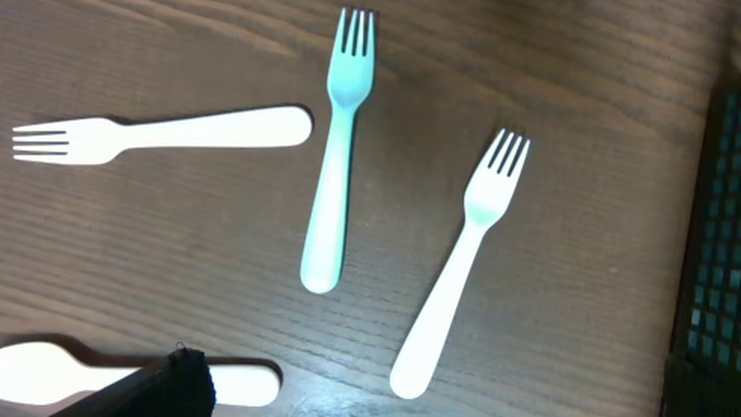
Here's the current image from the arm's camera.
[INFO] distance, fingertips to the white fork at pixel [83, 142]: 27.6 centimetres.
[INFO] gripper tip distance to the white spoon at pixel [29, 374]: 28.6 centimetres.
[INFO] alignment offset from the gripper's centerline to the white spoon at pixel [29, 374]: Left 22.2 centimetres / down 12.9 centimetres.
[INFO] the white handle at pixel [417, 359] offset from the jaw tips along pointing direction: 14.2 centimetres.
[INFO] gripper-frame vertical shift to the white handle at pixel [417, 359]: Down 13.1 centimetres.
